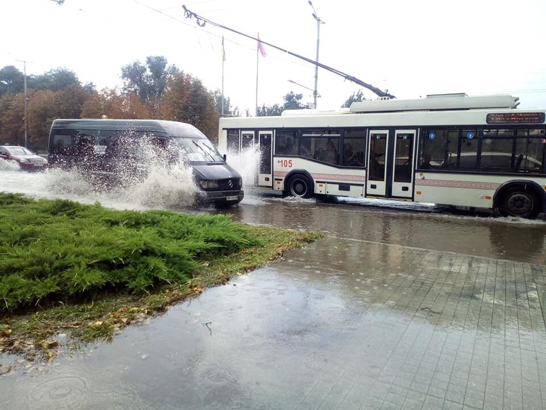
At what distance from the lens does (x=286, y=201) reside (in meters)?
15.6

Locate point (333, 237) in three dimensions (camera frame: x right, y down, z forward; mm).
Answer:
(1191, 649, 8914)

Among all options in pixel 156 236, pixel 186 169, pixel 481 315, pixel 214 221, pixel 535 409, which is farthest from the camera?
pixel 186 169

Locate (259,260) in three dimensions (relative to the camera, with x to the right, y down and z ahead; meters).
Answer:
(-0.21, 0.83, 6.75)

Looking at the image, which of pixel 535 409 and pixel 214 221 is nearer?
pixel 535 409

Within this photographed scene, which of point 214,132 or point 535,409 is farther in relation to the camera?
point 214,132

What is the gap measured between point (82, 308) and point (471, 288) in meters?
4.65

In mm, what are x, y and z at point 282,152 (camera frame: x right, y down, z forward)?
(344, -1930, 16469)

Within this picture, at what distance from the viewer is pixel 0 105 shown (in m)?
56.7

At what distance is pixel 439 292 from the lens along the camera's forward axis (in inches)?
219

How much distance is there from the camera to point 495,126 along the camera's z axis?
41.4ft

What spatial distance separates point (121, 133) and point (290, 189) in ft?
20.1

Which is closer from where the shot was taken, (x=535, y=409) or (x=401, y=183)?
(x=535, y=409)

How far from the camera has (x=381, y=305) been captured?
5.05 m

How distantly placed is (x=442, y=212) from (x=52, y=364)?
12.4 m

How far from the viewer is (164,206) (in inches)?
525

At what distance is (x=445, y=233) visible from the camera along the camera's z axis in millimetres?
10172

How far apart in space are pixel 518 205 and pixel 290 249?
8152mm

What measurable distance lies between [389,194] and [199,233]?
8.66m

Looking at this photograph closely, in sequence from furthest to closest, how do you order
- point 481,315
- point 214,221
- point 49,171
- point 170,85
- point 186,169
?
point 170,85 → point 49,171 → point 186,169 → point 214,221 → point 481,315

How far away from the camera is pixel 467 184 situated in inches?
514

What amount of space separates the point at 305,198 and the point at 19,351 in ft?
42.3

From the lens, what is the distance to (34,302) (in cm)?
466
